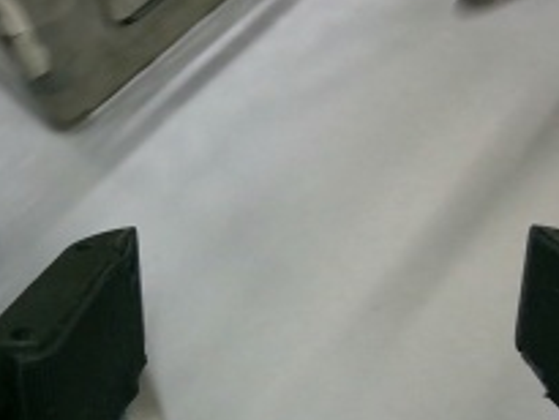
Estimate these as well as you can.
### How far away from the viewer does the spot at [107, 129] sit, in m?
The depth is 0.231 metres.

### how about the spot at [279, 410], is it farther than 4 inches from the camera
Yes

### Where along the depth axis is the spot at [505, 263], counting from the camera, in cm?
It's 22.0 centimetres away.

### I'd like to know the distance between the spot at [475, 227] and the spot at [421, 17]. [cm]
The distance is about 10.0 centimetres.

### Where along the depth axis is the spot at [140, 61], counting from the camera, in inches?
Close to 9.2 inches.

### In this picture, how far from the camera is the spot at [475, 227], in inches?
That's 8.9 inches.

